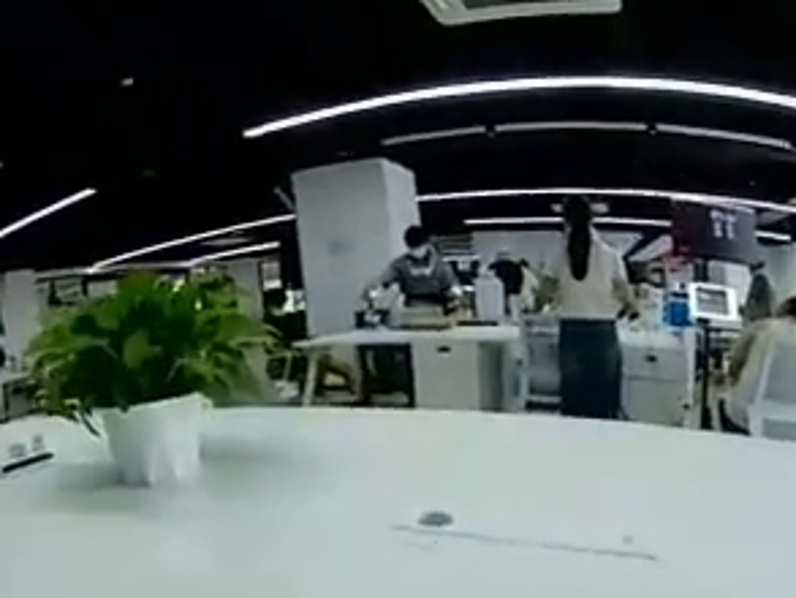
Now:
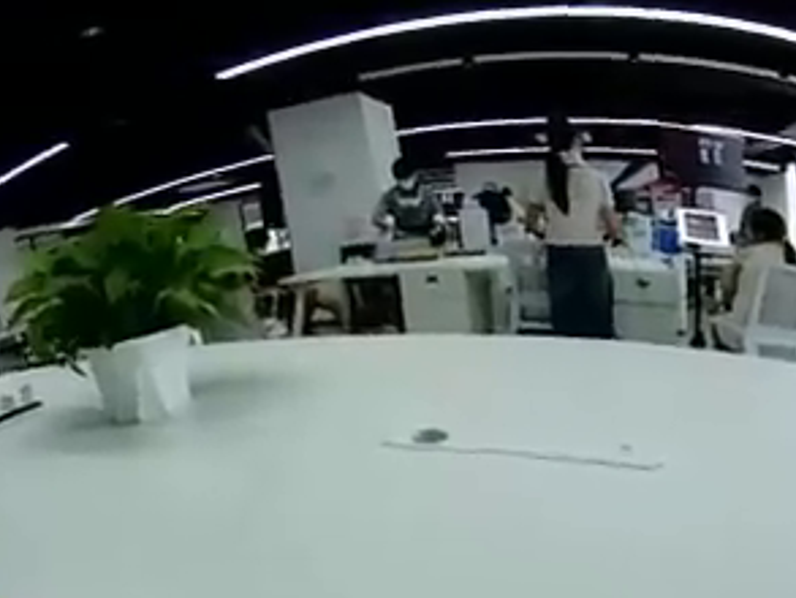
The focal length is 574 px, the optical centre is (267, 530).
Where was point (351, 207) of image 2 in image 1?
[368, 272]
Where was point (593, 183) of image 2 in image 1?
[606, 255]
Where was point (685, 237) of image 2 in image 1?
[696, 312]
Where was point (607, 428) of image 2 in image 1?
[609, 515]
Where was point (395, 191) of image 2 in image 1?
[406, 259]
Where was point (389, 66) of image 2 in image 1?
[413, 132]
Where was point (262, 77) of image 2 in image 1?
[288, 137]
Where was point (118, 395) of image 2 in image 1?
[129, 456]
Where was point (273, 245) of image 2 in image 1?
[289, 306]
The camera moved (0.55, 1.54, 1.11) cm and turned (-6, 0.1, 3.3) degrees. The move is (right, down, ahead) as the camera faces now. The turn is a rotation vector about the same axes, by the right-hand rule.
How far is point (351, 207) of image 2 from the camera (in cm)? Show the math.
Match in image 1: (368, 272)
Lens distortion: too large to triangulate
Depth by eye: about 492.8 cm
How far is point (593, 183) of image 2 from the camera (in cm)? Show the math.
Match in image 1: (606, 255)
Lens distortion: too large to triangulate
Depth by eye: about 193.8 cm
